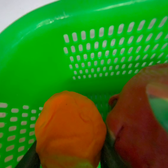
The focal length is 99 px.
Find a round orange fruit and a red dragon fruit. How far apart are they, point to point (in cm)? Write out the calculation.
Round orange fruit: pixel (69, 127), depth ≈ 7.5 cm
Red dragon fruit: pixel (144, 130), depth ≈ 6.3 cm
Offset in the image plane ≈ 4.8 cm
Depth offset = 7.5 - 6.3 = 1.2 cm
Total distance = √(offset in the image plane² + depth offset²) = √(4.8² + 1.2²) = 4.9 cm
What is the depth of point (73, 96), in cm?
8.9
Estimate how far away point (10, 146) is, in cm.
8.6
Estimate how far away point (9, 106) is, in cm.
8.6
